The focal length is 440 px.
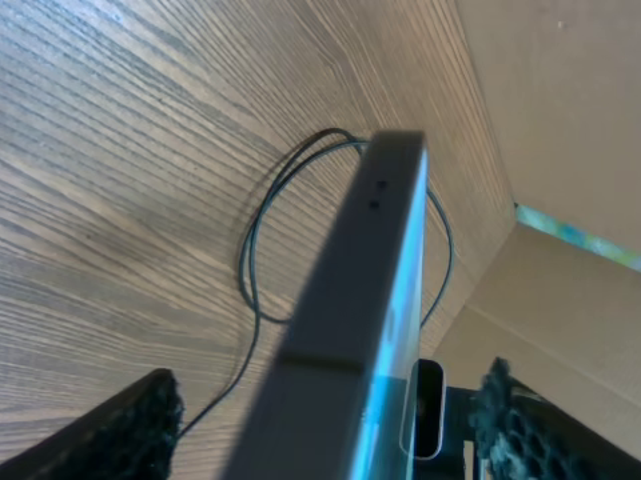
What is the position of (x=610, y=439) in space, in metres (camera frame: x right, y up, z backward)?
(0.477, -0.328, -0.686)

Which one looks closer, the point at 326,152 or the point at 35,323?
the point at 35,323

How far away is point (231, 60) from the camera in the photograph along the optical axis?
0.33 m

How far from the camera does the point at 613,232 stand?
0.72 m

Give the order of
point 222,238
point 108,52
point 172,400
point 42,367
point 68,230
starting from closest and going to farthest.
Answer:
point 172,400, point 108,52, point 68,230, point 42,367, point 222,238

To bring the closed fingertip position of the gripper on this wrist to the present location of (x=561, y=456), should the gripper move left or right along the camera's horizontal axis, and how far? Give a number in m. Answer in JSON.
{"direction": "right", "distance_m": 0.035}

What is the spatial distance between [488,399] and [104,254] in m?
0.30

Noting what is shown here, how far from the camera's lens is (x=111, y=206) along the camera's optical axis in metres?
0.31

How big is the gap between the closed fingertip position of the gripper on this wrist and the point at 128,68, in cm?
26.7

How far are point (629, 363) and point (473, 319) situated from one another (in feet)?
0.90

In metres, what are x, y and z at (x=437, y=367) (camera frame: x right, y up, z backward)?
(0.054, -0.058, -0.197)

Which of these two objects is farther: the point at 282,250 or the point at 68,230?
the point at 282,250

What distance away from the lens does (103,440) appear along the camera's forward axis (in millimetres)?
68

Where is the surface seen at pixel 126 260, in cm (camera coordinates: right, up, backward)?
(-14.8, -1.6, -33.6)

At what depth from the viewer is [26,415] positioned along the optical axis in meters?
0.33

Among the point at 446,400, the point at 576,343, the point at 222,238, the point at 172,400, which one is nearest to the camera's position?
the point at 172,400

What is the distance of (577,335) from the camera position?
769mm

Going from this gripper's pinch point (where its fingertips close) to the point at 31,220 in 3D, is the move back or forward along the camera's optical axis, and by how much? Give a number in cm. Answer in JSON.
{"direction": "forward", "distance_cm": 18.5}

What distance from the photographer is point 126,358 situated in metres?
0.37

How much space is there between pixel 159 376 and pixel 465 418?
0.487ft

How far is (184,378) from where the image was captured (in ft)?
1.41

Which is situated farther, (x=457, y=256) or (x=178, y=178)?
(x=457, y=256)

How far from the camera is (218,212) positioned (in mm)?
375

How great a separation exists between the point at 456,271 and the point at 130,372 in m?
0.58

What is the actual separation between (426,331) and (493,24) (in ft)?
1.75

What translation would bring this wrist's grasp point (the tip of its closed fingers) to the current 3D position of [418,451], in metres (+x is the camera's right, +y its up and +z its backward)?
(0.039, -0.056, -0.087)
